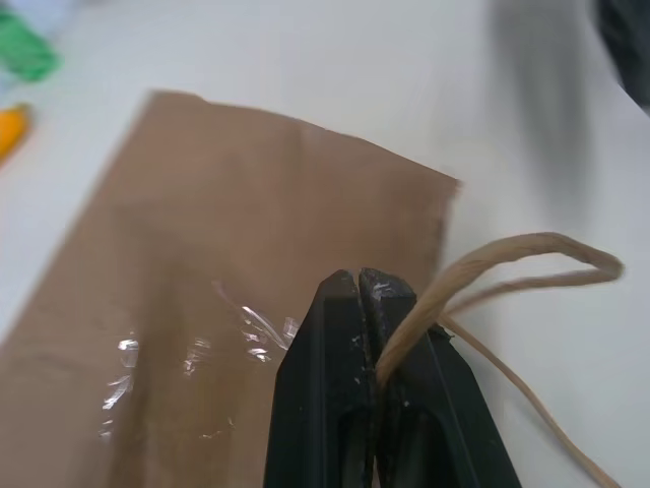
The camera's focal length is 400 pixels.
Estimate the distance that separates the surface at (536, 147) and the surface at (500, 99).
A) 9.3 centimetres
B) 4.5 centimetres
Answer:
B)
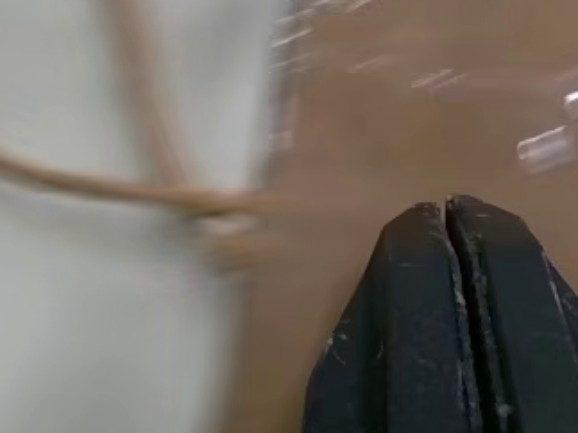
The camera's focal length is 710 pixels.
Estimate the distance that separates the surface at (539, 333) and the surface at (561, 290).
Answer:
0.7 centimetres.
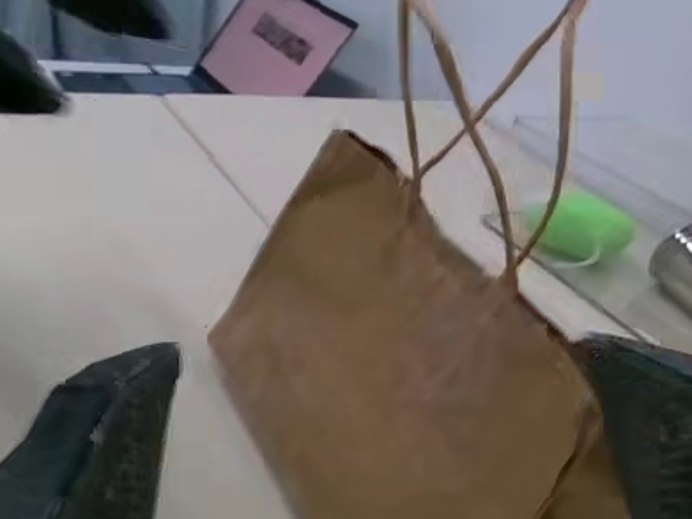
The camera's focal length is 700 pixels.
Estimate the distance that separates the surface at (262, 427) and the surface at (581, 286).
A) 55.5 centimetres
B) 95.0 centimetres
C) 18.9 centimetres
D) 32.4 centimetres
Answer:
D)
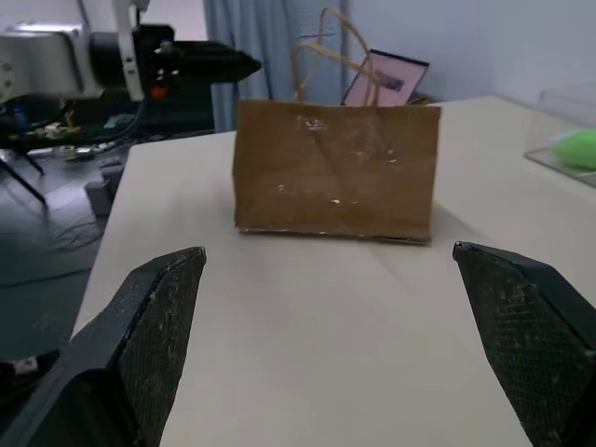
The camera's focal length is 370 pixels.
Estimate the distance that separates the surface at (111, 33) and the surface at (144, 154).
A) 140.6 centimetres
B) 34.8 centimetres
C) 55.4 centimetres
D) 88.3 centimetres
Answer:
B)
